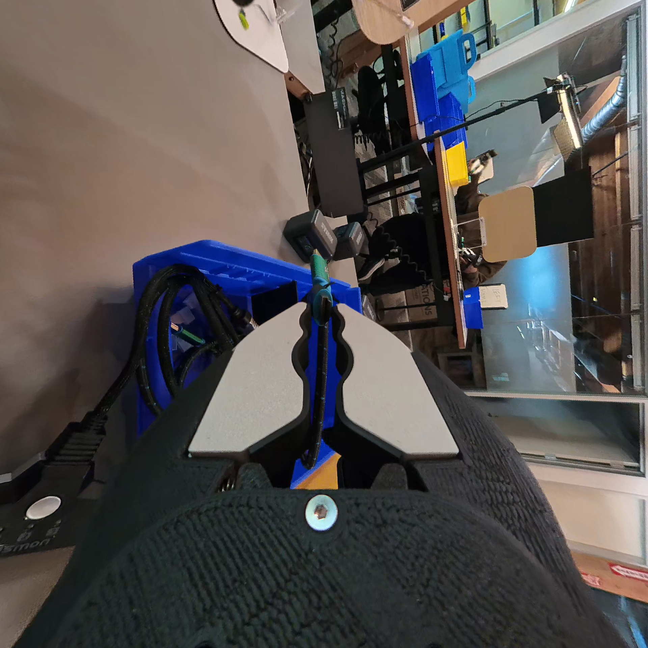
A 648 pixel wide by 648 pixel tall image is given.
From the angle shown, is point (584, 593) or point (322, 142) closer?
point (584, 593)

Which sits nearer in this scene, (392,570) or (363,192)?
(392,570)

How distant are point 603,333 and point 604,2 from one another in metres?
3.133

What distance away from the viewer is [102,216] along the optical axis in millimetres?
229

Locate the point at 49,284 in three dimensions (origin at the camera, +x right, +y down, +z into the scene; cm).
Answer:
(-19.9, -2.9, 19.7)

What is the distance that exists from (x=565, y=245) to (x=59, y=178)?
4110mm

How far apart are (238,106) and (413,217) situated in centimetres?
159.9

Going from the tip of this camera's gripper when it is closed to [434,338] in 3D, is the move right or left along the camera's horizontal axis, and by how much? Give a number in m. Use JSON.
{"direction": "right", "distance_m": 1.988}

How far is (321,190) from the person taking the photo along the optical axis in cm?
60.0

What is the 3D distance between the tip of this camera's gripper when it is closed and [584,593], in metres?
0.121

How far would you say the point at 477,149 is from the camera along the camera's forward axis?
3.177m

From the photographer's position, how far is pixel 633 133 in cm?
261.2

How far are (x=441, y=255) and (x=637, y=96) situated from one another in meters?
2.943

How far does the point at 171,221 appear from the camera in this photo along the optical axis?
0.924ft

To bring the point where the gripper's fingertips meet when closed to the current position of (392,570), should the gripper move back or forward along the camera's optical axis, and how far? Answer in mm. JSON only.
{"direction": "back", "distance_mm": 101}

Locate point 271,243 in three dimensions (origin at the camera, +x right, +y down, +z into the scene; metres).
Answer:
(-0.080, -0.123, 0.416)

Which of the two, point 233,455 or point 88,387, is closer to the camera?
point 233,455

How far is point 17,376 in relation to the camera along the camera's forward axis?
180mm

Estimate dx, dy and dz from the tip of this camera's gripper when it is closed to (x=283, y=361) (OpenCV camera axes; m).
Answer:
(-0.013, 0.021, -0.054)

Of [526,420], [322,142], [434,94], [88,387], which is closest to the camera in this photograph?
[88,387]

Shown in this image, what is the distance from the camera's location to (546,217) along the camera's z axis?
128.2 cm

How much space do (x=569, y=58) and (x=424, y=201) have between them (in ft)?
9.965

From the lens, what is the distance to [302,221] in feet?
1.402

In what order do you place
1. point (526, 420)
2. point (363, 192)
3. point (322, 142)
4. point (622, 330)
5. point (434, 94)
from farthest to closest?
1. point (526, 420)
2. point (622, 330)
3. point (363, 192)
4. point (434, 94)
5. point (322, 142)

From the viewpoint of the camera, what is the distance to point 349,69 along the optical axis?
2.408m

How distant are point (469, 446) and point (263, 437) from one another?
0.164 ft

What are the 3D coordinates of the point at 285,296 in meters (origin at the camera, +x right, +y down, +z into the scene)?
(-0.047, -0.033, 0.331)
